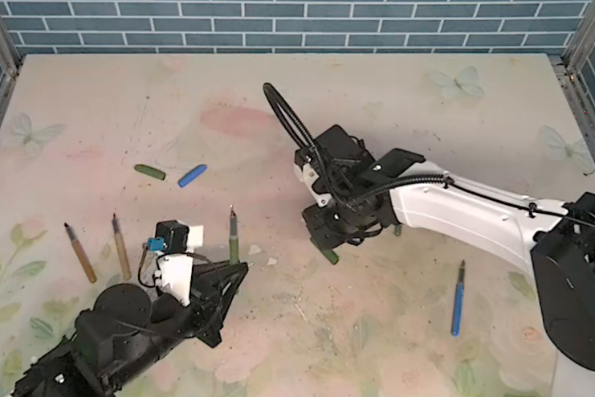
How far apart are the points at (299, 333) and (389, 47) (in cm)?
63.5
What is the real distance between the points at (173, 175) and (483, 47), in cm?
70.3
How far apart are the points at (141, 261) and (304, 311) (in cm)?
34.5
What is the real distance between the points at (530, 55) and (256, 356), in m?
0.851
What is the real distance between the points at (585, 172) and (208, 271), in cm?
73.5
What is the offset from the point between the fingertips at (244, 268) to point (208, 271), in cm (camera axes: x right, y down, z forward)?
-4.3, -0.5, -3.2
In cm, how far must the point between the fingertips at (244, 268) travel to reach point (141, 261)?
15.8
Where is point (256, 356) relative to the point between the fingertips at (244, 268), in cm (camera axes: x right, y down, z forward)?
1.3, 15.6, 10.3
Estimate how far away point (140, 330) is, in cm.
56.9
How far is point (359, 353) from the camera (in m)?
0.860
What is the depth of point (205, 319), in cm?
65.8
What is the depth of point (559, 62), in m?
1.268
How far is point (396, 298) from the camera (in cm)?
91.3
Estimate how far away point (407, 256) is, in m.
0.957
